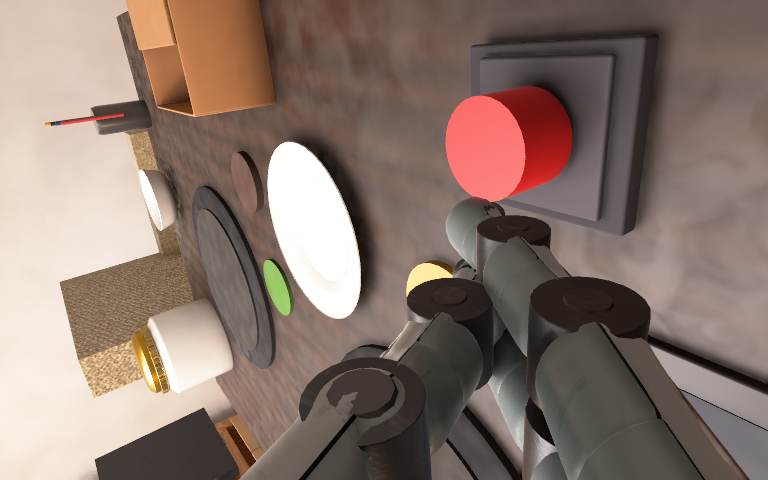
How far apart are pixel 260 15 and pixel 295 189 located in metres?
0.202

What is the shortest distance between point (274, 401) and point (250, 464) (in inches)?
94.87

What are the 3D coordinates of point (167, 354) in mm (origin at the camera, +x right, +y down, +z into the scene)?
(-518, 274, 1149)

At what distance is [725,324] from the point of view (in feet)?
0.789

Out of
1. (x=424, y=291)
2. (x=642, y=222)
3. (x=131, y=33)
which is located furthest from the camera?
(x=131, y=33)

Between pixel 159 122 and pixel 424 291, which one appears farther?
pixel 159 122

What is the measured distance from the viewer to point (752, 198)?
0.215m

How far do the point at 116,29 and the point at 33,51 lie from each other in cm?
35.1

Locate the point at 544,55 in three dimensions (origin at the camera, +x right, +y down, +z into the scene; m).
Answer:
(0.086, -0.099, 0.258)

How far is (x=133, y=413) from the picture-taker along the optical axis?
9.026ft

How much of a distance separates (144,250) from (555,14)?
2.668 metres

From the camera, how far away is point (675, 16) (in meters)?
0.218

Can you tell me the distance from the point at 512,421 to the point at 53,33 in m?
2.640

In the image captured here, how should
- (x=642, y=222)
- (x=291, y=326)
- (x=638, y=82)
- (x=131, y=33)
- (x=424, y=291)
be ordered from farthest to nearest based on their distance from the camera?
(x=131, y=33), (x=291, y=326), (x=642, y=222), (x=638, y=82), (x=424, y=291)

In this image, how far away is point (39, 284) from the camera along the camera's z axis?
230.6 cm

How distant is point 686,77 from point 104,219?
2.662 m

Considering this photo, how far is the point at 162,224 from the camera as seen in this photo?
118.3cm

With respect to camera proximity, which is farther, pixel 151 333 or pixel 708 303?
pixel 151 333

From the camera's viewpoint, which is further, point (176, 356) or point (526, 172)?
point (176, 356)

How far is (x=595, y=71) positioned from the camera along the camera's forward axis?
0.236 m

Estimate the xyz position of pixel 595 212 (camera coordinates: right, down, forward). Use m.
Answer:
(0.114, -0.015, 0.259)

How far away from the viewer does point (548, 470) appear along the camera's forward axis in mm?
77

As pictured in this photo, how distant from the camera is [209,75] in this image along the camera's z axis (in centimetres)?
52.9
